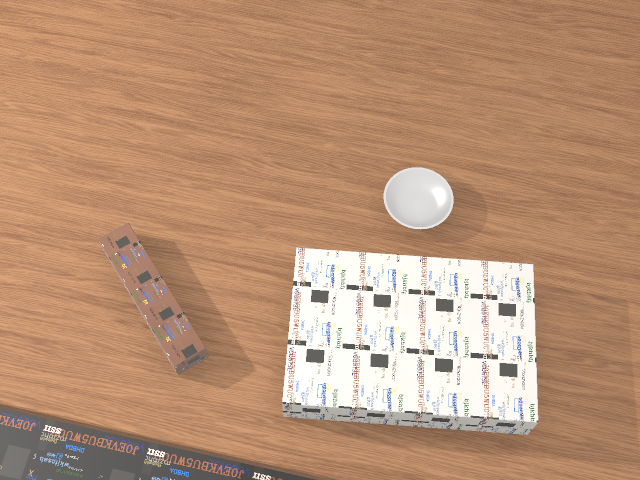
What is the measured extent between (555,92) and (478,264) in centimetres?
34.3

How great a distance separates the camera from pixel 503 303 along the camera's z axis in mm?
1126

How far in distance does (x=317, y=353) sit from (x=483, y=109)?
0.46 meters

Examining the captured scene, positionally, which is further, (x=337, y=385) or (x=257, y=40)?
(x=257, y=40)

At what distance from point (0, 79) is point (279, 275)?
0.52 m

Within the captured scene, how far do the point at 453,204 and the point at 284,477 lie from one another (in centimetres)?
92.2

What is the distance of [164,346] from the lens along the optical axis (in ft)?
3.69

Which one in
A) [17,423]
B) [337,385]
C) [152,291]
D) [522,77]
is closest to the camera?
[337,385]

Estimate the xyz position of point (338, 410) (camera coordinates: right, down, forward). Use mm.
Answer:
(22, 202, 1078)

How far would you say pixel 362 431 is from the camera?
1117 millimetres

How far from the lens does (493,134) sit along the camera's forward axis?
4.277ft

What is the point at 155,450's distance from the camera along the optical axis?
6.448 feet

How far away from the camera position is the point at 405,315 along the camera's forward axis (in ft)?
3.67

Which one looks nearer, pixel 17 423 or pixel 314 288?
pixel 314 288

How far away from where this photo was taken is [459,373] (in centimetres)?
108.6

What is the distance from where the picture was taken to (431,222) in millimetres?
1230

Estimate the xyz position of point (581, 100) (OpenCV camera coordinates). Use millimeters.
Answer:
(382, -204, 1330)
